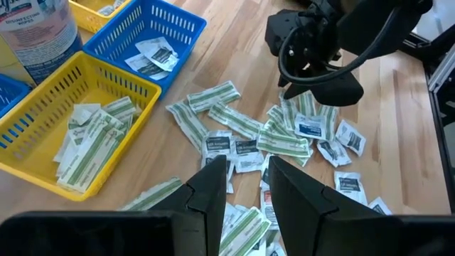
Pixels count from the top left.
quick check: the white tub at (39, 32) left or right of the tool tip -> left
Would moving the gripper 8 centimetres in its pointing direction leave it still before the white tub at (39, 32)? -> yes
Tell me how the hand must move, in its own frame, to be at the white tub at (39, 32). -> 19.5 centimetres left, 6.9 centimetres up, 14.4 centimetres forward
